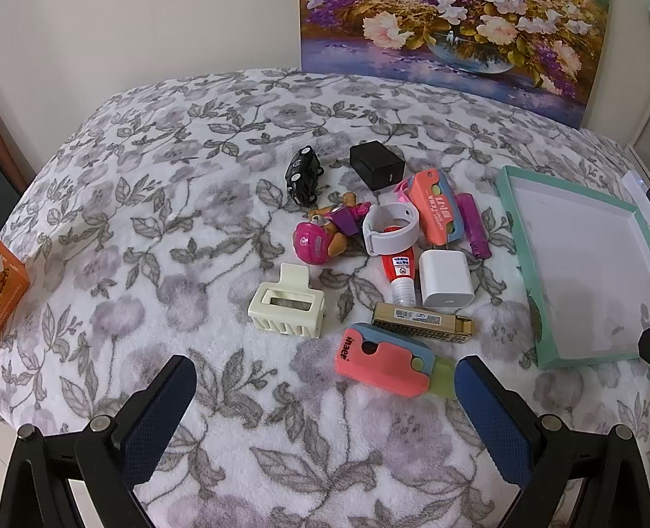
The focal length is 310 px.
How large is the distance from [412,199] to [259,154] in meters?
0.199

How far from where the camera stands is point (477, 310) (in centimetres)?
24.4

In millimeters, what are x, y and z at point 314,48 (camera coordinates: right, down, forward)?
(-19, -392, 456)

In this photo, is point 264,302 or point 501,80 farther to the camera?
point 501,80

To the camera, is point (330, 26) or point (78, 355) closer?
point (78, 355)

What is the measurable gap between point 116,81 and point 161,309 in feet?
2.302

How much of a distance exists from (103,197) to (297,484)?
16.06 inches

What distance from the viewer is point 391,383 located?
0.197 m

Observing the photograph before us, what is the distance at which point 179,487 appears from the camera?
16.5 centimetres

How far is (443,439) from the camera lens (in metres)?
0.187

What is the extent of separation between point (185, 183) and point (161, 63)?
461 millimetres

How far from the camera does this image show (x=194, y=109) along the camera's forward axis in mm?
431

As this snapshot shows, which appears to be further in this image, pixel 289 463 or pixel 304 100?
pixel 304 100

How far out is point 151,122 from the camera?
1.405ft

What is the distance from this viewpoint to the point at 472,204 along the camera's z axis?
0.298 metres

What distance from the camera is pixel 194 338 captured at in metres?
0.233

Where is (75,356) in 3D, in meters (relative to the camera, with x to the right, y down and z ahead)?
(-0.246, 0.089, 0.216)

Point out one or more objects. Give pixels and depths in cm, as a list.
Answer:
- red-and-white tube (400, 271): 24.4 cm
- purple lighter (472, 224): 28.4 cm
